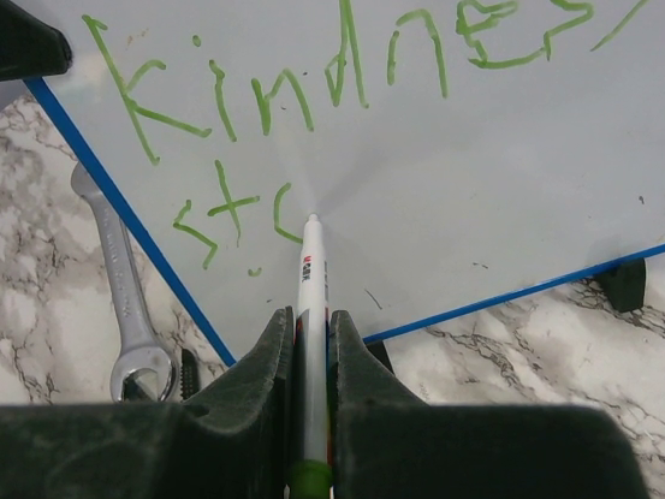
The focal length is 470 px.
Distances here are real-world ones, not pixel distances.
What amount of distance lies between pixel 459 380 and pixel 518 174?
0.120 m

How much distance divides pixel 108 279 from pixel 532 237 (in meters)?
0.282

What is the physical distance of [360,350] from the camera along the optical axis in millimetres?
110

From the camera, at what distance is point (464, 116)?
184 millimetres

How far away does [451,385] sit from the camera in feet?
0.856

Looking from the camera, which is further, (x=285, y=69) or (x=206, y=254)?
(x=206, y=254)

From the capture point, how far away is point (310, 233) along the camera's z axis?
0.187 m

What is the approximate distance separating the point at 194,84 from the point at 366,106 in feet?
0.201

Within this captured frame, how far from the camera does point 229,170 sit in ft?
0.602

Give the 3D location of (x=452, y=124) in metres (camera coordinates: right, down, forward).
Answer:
(0.047, -0.049, 0.185)

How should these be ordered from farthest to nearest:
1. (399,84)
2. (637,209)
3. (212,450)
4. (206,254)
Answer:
(637,209), (206,254), (399,84), (212,450)

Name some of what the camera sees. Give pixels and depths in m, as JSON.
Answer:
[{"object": "silver wrench", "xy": [118, 280], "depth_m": 0.331}]

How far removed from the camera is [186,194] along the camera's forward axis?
18.7 centimetres

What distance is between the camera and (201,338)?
304 millimetres

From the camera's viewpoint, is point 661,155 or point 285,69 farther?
point 661,155

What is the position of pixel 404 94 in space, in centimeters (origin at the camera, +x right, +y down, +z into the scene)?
(2.7, -5.7, 17.5)

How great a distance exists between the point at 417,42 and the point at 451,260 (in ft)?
0.343

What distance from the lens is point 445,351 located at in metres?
0.270
